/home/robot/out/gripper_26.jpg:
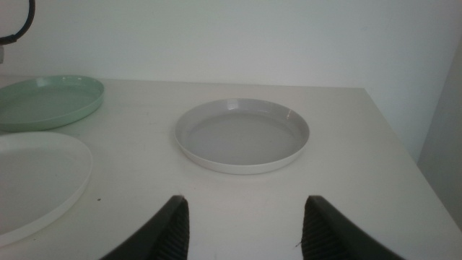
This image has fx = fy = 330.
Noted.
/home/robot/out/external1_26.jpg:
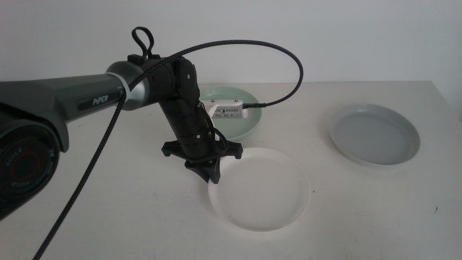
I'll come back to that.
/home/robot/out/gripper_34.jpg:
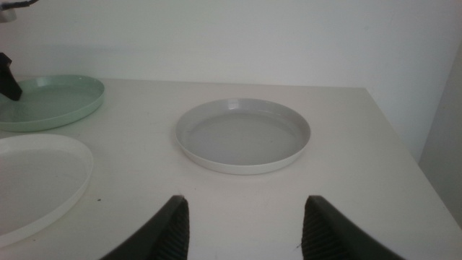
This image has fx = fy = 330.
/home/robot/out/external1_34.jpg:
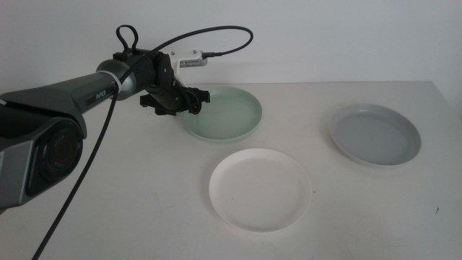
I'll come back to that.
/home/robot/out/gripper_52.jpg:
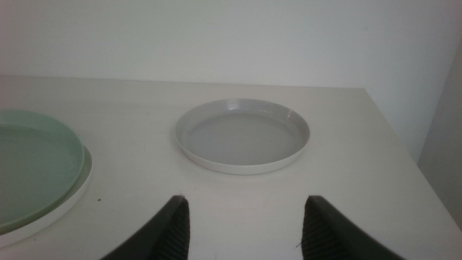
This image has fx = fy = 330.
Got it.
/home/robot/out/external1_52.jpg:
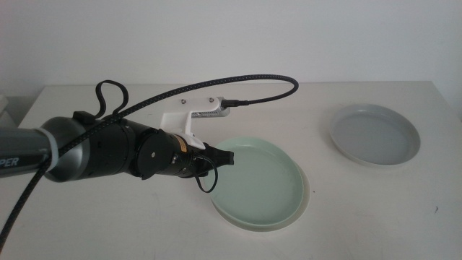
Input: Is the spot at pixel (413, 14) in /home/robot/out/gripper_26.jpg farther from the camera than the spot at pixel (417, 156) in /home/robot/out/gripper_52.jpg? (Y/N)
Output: N
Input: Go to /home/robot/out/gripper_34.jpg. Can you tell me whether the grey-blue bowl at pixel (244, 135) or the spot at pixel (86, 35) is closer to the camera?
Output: the grey-blue bowl at pixel (244, 135)
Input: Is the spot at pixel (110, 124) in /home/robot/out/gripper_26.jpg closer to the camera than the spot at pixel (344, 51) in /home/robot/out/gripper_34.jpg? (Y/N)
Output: Y
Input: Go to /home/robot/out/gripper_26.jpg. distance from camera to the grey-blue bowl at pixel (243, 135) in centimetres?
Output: 46.9 centimeters
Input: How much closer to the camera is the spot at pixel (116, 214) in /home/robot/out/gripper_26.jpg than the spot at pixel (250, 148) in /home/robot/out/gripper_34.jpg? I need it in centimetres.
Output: 10.6 centimeters
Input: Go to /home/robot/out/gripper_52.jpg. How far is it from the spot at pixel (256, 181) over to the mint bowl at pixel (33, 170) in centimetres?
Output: 27.1 centimeters
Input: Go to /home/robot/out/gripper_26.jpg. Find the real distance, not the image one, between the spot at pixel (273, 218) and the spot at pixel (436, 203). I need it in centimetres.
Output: 17.6 centimeters
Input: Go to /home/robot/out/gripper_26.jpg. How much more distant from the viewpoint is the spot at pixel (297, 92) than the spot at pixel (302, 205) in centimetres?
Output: 27.2 centimeters
